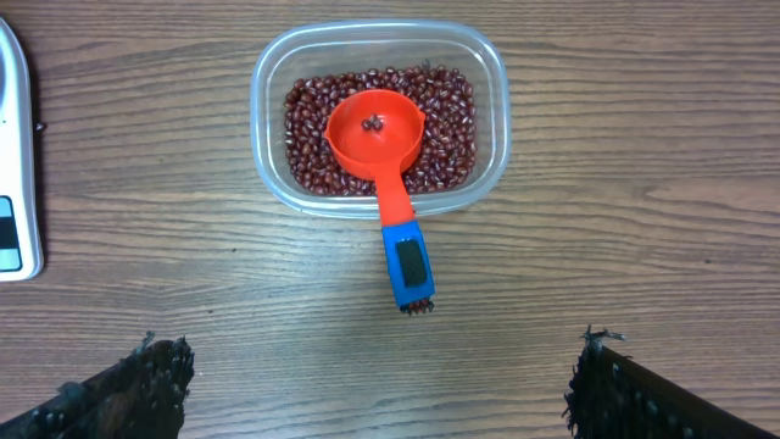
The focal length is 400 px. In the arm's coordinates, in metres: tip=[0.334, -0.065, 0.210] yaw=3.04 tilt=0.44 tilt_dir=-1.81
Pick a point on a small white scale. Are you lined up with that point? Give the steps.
Small white scale: pixel (20, 239)
Spot straight below the gripper: (371, 264)
Gap right in the picture ≈ -0.254 m
Gap up in the picture ≈ 0.019 m
Picture right, in the arm's axes = (cos(yaw), sin(yaw)) = (cos(3.04), sin(3.04)) = (-0.995, 0.101)
Picture up, in the arm's axes = (-sin(yaw), cos(yaw)) = (-0.101, -0.995)
Move = gap right · picture right + gap up · picture up = -0.254 · (-0.995, 0.101) + 0.019 · (-0.101, -0.995) = (0.251, -0.045) m
New position = tip + move = (0.334, -0.065) + (0.251, -0.045) = (0.585, -0.110) m
Length of the move = √(0.251² + (-0.045)²) = 0.255 m
Lined up (within 0.02 m)? 0.255 ≥ 0.02, so no
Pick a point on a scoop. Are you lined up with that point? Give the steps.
Scoop: pixel (374, 153)
Spot straight below the gripper: (371, 264)
Gap right in the picture ≈ 0.002 m
Gap up in the picture ≈ 0.080 m
Picture right, in the arm's axes = (cos(yaw), sin(yaw)) = (cos(3.04), sin(3.04)) = (-0.995, 0.101)
Picture up, in the arm's axes = (-sin(yaw), cos(yaw)) = (-0.101, -0.995)
Move = gap right · picture right + gap up · picture up = 0.002 · (-0.995, 0.101) + 0.080 · (-0.101, -0.995) = (-0.010, -0.079) m
New position = tip + move = (0.334, -0.065) + (-0.010, -0.079) = (0.324, -0.144) m
Length of the move = √((-0.010)² + (-0.079)²) = 0.080 m
Lined up (within 0.02 m)? 0.080 ≥ 0.02, so no
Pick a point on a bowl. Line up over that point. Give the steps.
Bowl: pixel (336, 48)
Spot straight below the gripper: (371, 264)
Gap right in the picture ≈ -0.023 m
Gap up in the picture ≈ 0.144 m
Picture right, in the arm's axes = (cos(yaw), sin(yaw)) = (cos(3.04), sin(3.04)) = (-0.995, 0.101)
Picture up, in the arm's axes = (-sin(yaw), cos(yaw)) = (-0.101, -0.995)
Move = gap right · picture right + gap up · picture up = -0.023 · (-0.995, 0.101) + 0.144 · (-0.101, -0.995) = (0.008, -0.146) m
New position = tip + move = (0.334, -0.065) + (0.008, -0.146) = (0.342, -0.211) m
Length of the move = √(0.008² + (-0.146)²) = 0.146 m
Lined up before the move (within 0.02 m)? 0.146 ≥ 0.02, so no
